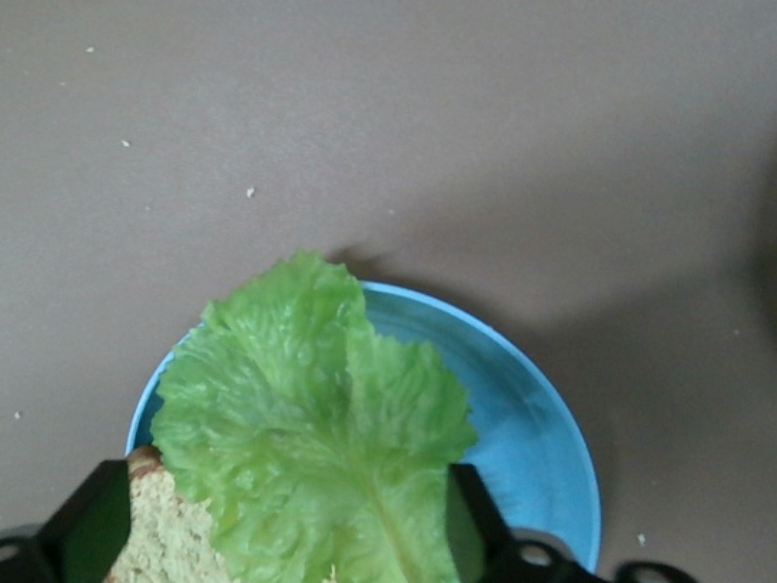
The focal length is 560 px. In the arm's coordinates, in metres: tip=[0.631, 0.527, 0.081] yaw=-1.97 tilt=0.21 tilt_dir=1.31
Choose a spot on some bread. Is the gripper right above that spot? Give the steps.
Bread: pixel (192, 560)
Spot straight below the gripper: (294, 477)
Error right in the picture: about -0.049 m
Error up in the picture: about -0.054 m
Picture right, in the arm's axes = (cos(yaw), sin(yaw)) = (cos(-1.97), sin(-1.97)) = (-0.389, -0.921)
Picture up, in the arm's axes = (-sin(yaw), cos(yaw)) = (0.921, -0.389)
Move = error right * picture right + error up * picture up = -0.049 * (-0.389, -0.921) + (-0.054) * (0.921, -0.389) = (-0.031, 0.066) m
Goal = tip + move = (0.631, 0.527) + (-0.031, 0.066) = (0.600, 0.593) m
Distance to move = sqrt((-0.031)^2 + 0.066^2) = 0.073 m
Lined up (within 0.02 m)? 0.073 >= 0.02, so no
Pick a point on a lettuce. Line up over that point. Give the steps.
Lettuce: pixel (312, 431)
Spot straight below the gripper: (294, 477)
Error right in the picture: about 0.005 m
Error up in the picture: about 0.014 m
Picture right, in the arm's axes = (cos(yaw), sin(yaw)) = (cos(-1.97), sin(-1.97)) = (-0.389, -0.921)
Picture up, in the arm's axes = (-sin(yaw), cos(yaw)) = (0.921, -0.389)
Move = error right * picture right + error up * picture up = 0.005 * (-0.389, -0.921) + 0.014 * (0.921, -0.389) = (0.011, -0.010) m
Goal = tip + move = (0.631, 0.527) + (0.011, -0.010) = (0.642, 0.517) m
Distance to move = sqrt(0.011^2 + (-0.010)^2) = 0.015 m
Lined up to begin with (within 0.02 m)? 0.015 < 0.02, so yes
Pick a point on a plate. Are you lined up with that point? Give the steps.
Plate: pixel (537, 431)
Spot straight below the gripper: (294, 477)
Error right in the picture: about 0.080 m
Error up in the picture: about -0.012 m, ignoring height (the point only appears above the landing spot because of the viewpoint)
Picture right, in the arm's axes = (cos(yaw), sin(yaw)) = (cos(-1.97), sin(-1.97)) = (-0.389, -0.921)
Picture up, in the arm's axes = (-sin(yaw), cos(yaw)) = (0.921, -0.389)
Move = error right * picture right + error up * picture up = 0.080 * (-0.389, -0.921) + (-0.012) * (0.921, -0.389) = (-0.042, -0.069) m
Goal = tip + move = (0.631, 0.527) + (-0.042, -0.069) = (0.589, 0.458) m
Distance to move = sqrt((-0.042)^2 + (-0.069)^2) = 0.081 m
Lined up (within 0.02 m)? 0.081 >= 0.02, so no
